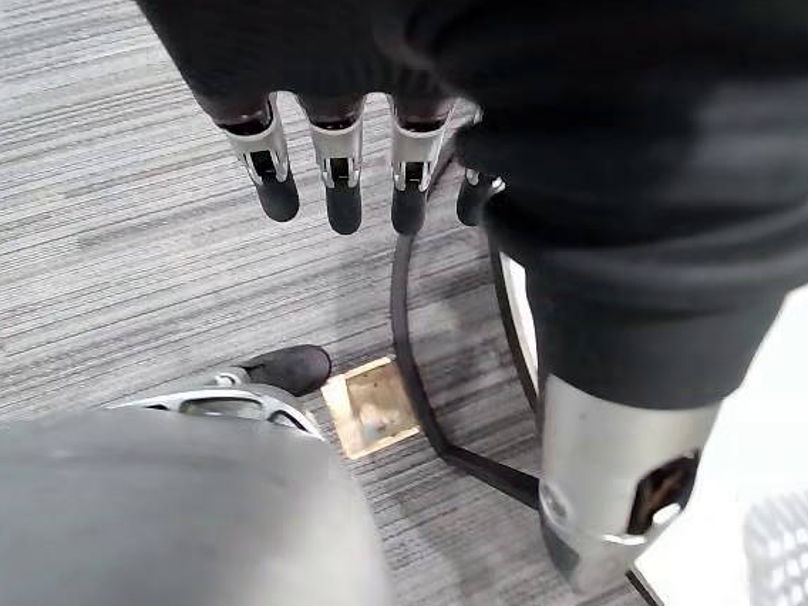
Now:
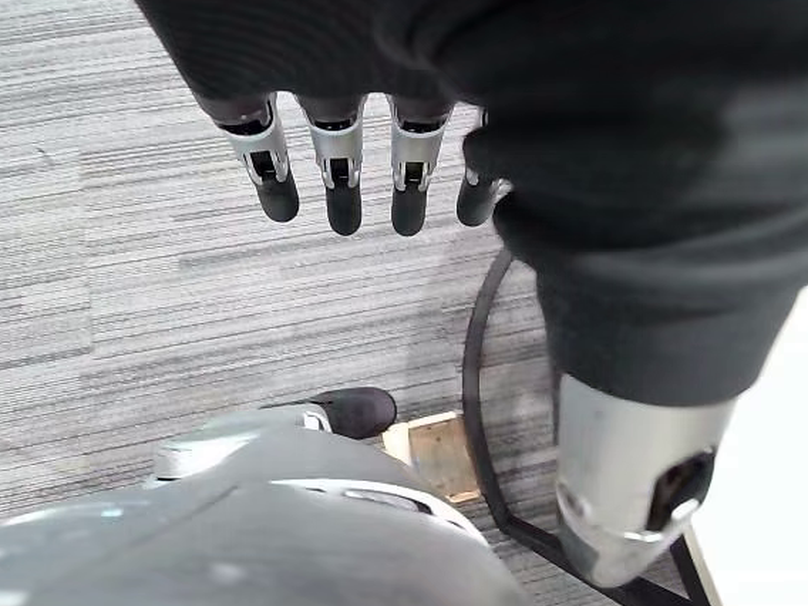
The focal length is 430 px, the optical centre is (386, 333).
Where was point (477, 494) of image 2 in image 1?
[417, 430]
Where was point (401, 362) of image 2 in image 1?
[330, 315]
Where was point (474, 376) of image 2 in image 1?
[402, 318]
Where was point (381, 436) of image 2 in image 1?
[320, 390]
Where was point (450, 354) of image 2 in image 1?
[377, 302]
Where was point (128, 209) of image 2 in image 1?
[12, 192]
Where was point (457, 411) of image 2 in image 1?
[390, 356]
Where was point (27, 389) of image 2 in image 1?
out of view
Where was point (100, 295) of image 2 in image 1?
out of view
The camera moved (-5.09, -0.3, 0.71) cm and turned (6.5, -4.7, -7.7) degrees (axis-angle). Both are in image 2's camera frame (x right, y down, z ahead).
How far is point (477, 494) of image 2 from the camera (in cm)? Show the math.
In image 1: (417, 430)
Lens distortion: small
Corrected for the turn = (417, 430) rotated by (-6.5, 4.7, 7.7) degrees = (437, 490)
Disparity in x = 437 − 477 = -40 px
Pixels from centre = 437 − 386 = 51 px
Depth = (focal length × move right − pixels from centre × move ahead) ÷ disparity = (430 × (-5.09) − 51 × 0.71) ÷ (-40) = (-2188.7 − 36.21) ÷ (-40) = -2224.91 ÷ (-40) = 55.6 cm
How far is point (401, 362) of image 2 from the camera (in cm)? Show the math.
In image 1: (330, 315)
Lens distortion: small
Corrected for the turn = (330, 315) rotated by (-6.5, 4.7, 7.7) degrees = (365, 359)
Disparity in x = 365 − 401 = -36 px
Pixels from centre = 365 − 386 = -21 px
Depth = (focal length × move right − pixels from centre × move ahead) ÷ disparity = (430 × (-5.09) − (-21) × 0.71) ÷ (-36) = (-2188.7 − (-14.91)) ÷ (-36) = -2173.79 ÷ (-36) = 60.4 cm
